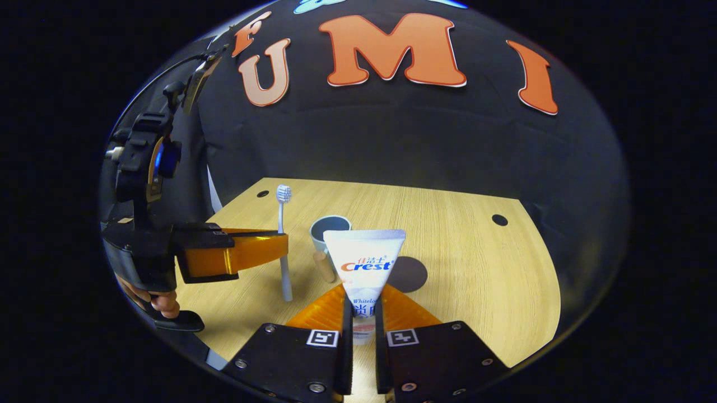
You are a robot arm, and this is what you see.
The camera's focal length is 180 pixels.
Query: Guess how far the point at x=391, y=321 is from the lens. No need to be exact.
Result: Its depth is about 3 in.
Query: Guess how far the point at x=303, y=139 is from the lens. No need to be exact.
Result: Its depth is about 22 in.
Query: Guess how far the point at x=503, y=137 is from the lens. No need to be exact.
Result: Its depth is about 14 in.
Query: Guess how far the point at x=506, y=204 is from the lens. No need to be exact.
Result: Its depth is about 17 in.
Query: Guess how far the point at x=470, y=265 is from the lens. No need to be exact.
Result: Its depth is about 12 in.
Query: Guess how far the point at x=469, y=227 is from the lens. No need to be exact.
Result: Its depth is about 15 in.
